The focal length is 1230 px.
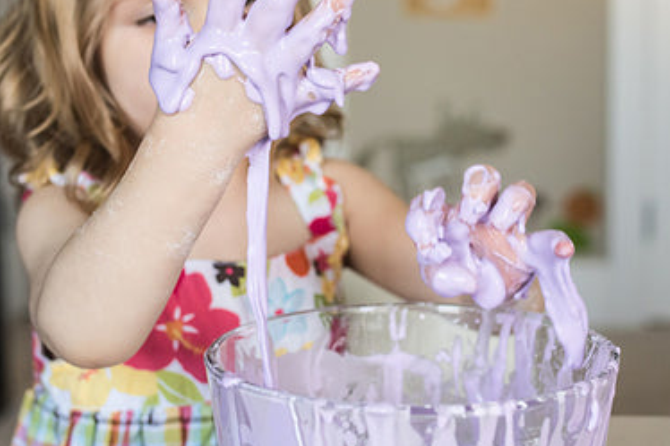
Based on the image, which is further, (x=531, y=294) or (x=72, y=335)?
(x=531, y=294)

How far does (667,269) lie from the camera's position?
3559mm

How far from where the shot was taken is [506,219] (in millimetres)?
724

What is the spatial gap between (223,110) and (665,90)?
9.72 ft

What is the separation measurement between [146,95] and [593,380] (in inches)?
21.1

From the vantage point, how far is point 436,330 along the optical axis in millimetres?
816

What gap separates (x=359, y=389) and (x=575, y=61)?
9.27ft

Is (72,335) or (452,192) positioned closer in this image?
(72,335)

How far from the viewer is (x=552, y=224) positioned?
3638 mm

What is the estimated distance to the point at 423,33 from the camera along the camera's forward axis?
3.56 metres

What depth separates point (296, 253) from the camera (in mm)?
1179

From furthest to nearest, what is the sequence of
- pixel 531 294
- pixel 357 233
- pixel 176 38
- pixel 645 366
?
pixel 645 366 → pixel 357 233 → pixel 531 294 → pixel 176 38

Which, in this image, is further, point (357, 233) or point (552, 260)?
point (357, 233)

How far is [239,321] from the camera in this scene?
113 centimetres

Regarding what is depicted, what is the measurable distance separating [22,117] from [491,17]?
8.23 ft

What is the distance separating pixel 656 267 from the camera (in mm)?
3556

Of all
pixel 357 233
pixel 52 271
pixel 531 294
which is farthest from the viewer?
pixel 357 233

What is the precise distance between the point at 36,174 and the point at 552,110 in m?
2.62

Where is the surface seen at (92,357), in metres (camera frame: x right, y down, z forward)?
(-0.15, 0.09, 0.78)

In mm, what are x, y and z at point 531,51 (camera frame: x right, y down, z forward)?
(566, -496, 3551)

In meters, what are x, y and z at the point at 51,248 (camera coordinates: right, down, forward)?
(-0.23, 0.02, 1.01)

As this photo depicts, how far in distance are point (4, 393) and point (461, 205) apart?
2262 millimetres

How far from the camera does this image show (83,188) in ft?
3.66
